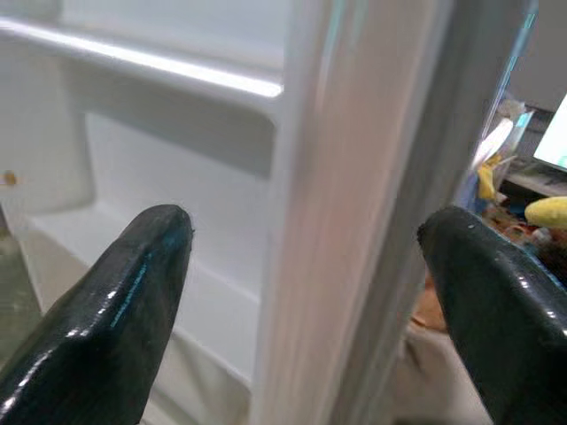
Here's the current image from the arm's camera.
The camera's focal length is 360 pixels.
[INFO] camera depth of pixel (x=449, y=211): 9.6 cm.
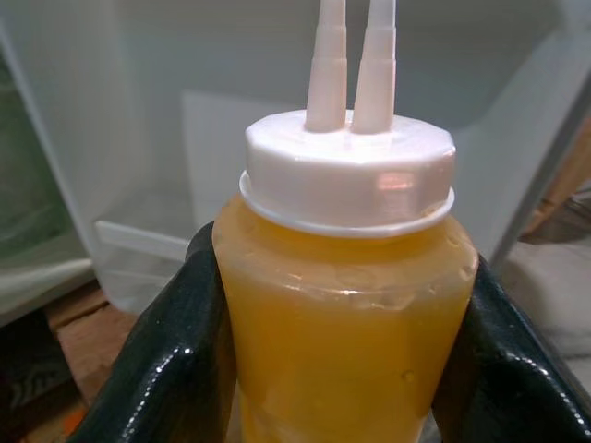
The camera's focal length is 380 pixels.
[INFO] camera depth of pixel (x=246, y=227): 6.7 cm.
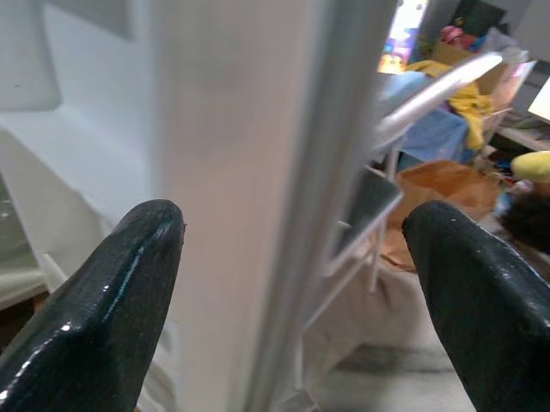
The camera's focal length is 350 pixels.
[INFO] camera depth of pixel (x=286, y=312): 31.8 cm.
